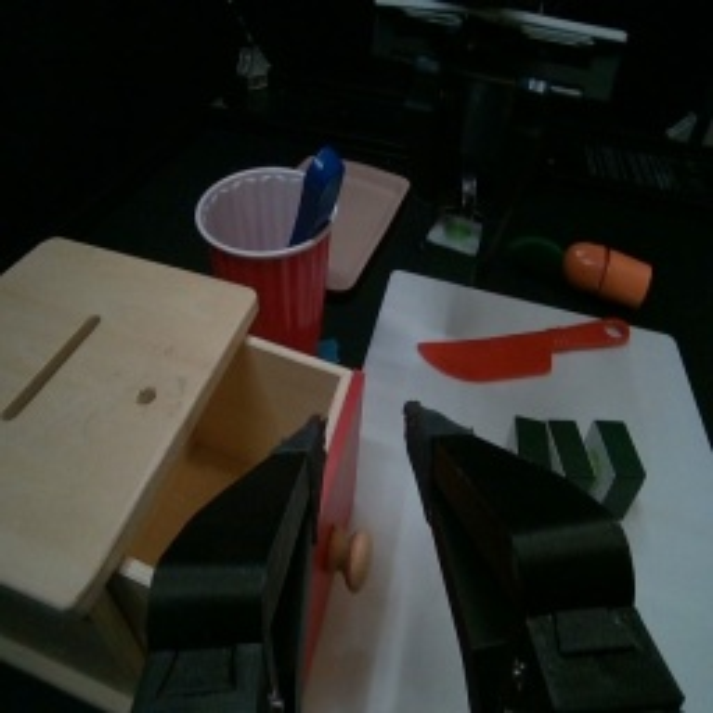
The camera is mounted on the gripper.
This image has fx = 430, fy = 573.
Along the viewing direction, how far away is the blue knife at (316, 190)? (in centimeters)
24.1 centimeters
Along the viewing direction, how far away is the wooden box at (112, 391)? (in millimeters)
202 millimeters
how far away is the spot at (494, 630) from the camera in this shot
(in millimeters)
101 millimeters
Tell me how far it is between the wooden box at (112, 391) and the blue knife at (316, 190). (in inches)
5.1 inches
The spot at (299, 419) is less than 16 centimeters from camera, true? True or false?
False
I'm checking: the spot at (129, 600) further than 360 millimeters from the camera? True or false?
False
